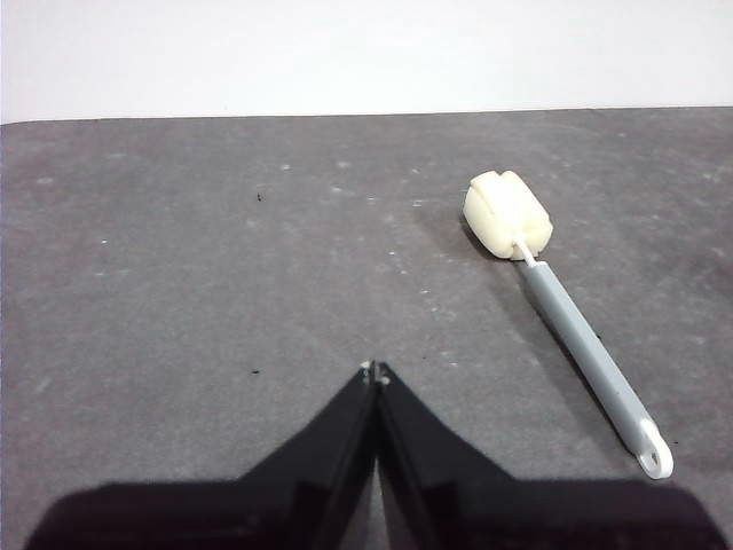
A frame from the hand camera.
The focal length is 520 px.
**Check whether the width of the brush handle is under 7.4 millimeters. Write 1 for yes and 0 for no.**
0

